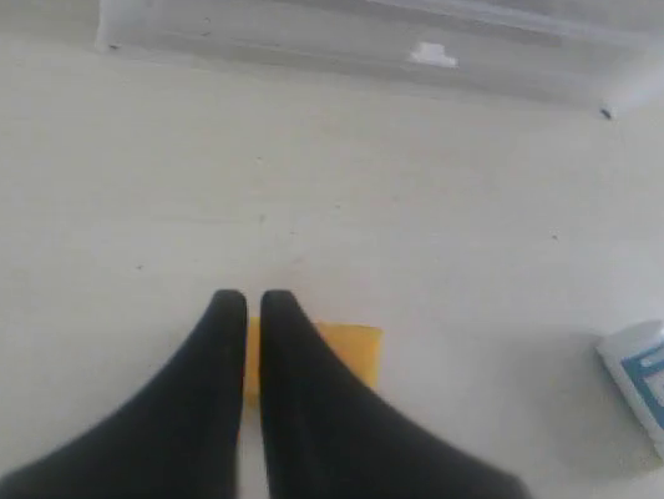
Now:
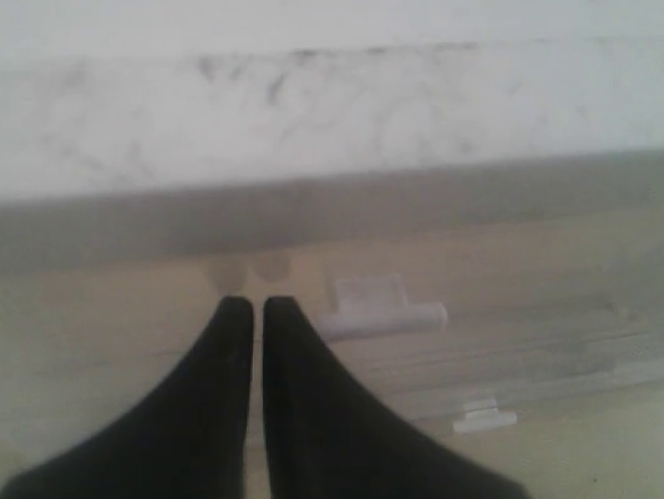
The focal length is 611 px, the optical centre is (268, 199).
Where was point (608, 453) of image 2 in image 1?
[508, 144]
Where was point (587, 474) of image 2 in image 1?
[490, 152]
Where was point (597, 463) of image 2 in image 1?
[499, 147]
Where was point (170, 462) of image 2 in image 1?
on the gripper
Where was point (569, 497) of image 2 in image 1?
[475, 161]
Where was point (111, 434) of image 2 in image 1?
on the gripper
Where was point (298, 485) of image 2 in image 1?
on the gripper
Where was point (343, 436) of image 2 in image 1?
on the gripper
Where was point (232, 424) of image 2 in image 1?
on the gripper
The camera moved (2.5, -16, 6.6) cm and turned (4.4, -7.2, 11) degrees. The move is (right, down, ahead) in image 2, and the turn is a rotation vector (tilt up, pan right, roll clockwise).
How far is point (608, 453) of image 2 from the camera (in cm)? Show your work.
In image 1: (508, 144)
Lens distortion: small
Without the rotation = (508, 144) rotated by (-4.4, 7.2, -11) degrees = (588, 134)
Shift in y = 134 - 453 = -319 px
Pixels from centre = 134 - 199 = -65 px
Depth = (focal length * move down - pixels from centre * move ahead) / shift = (611 * (-16) - (-65) * 6.6) / (-319) = (-9776 - (-429)) / (-319) = -9347 / (-319) = 29.3 cm
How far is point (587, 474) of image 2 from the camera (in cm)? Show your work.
In image 1: (490, 152)
Lens distortion: small
Without the rotation = (490, 152) rotated by (-4.4, 7.2, -11) degrees = (570, 146)
Shift in y = 146 - 474 = -328 px
Pixels from centre = 146 - 199 = -53 px
Depth = (focal length * move down - pixels from centre * move ahead) / shift = (611 * (-16) - (-53) * 6.6) / (-328) = (-9776 - (-349.8)) / (-328) = -9426.2 / (-328) = 28.7 cm
